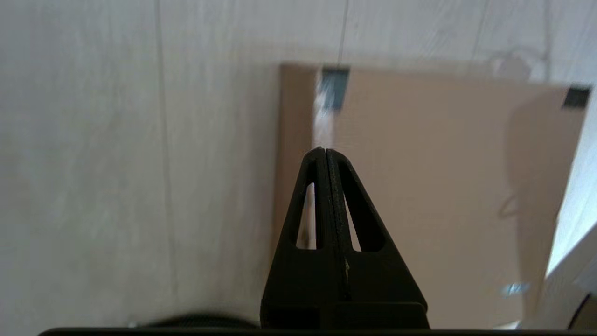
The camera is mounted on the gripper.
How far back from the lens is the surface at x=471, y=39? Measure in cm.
The surface at x=471, y=39 sits about 32.8 cm away.
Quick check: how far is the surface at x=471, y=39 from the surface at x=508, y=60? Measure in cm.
Looks like 6.7 cm.
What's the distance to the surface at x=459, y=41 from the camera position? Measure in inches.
I'd estimate 12.7 in.
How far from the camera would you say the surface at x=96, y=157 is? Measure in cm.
It's roughly 26.4 cm from the lens.
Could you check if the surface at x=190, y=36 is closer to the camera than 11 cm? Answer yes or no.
no
